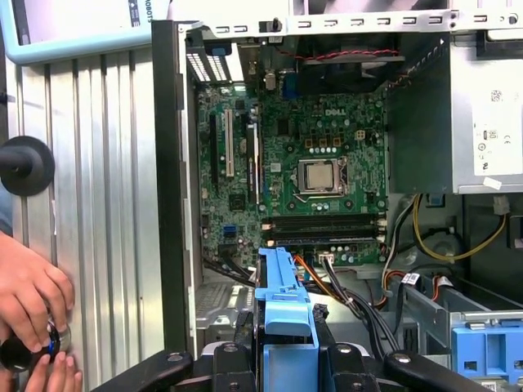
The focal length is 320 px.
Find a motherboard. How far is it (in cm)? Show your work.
Location: (292, 167)
Edges: (200, 176), (385, 176)
Apparent size = 385 − 200 = 185 px
Real size ≈ 24.3 cm
Depth = focal length × real size / apparent size = 320 × 24.3 / 185 = 42.0 cm
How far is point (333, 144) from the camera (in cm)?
42.2
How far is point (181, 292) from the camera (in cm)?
27.2
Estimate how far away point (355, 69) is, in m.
0.305
